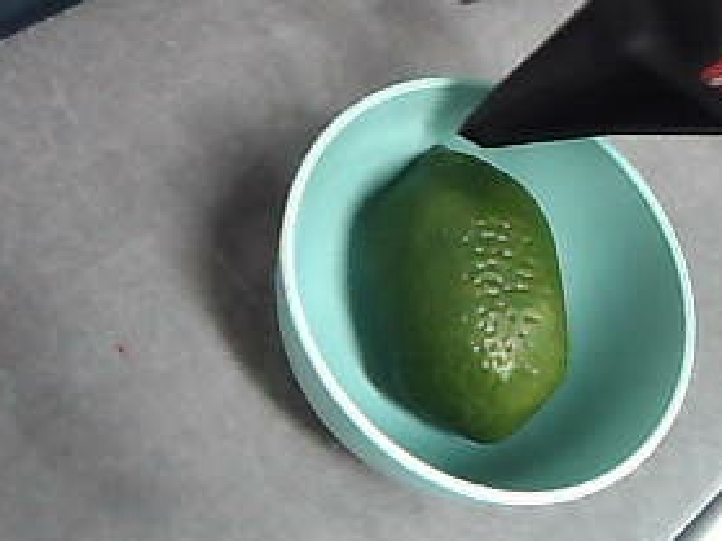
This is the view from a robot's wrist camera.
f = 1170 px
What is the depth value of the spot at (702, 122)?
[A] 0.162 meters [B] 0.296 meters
[B]
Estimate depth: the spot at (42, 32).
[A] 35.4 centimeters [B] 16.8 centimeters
[A]
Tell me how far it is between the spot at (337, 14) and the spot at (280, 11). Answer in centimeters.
2.0 centimeters.
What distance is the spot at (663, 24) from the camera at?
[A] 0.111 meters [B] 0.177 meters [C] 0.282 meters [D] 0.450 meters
[C]
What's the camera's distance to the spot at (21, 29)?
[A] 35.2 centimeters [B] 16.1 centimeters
[A]
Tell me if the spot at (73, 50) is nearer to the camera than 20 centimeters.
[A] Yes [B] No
[B]
